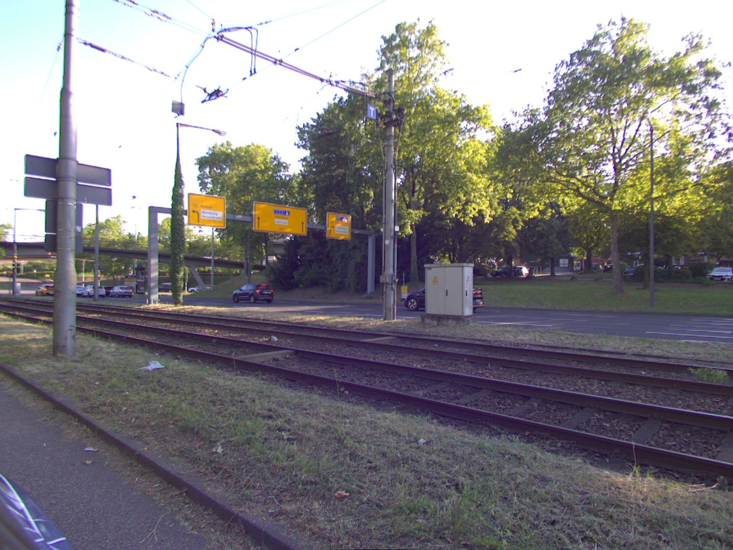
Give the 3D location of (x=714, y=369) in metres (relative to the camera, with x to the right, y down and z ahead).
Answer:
(5.73, 1.51, 7.32)

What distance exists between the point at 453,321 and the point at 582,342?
3700 millimetres

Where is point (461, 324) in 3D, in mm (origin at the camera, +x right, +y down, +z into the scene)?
(2642, 1329, 12660)

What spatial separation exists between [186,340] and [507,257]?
124 ft

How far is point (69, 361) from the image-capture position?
7.85 metres

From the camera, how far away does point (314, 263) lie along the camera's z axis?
49.2m

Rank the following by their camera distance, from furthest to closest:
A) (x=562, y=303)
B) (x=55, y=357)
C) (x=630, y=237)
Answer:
1. (x=630, y=237)
2. (x=562, y=303)
3. (x=55, y=357)

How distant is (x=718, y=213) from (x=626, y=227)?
26.3 ft

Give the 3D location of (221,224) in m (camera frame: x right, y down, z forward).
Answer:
(-9.47, -3.24, 30.38)

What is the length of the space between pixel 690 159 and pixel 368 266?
2431 centimetres

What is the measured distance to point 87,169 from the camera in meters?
8.95

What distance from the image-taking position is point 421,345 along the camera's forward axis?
1124cm

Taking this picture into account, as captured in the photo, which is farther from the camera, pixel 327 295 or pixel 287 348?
pixel 327 295

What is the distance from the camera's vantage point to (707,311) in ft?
71.4

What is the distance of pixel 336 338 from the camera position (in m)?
13.0

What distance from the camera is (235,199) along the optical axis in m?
55.1

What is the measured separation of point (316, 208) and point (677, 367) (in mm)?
42324

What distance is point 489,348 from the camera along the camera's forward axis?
397 inches

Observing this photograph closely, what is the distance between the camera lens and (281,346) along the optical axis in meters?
11.2

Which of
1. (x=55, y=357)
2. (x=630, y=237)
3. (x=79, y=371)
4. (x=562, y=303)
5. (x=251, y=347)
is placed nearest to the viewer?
(x=79, y=371)

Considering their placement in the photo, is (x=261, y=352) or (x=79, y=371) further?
(x=261, y=352)

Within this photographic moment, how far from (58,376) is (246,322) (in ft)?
36.7

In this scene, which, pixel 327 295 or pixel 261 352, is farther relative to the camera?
pixel 327 295
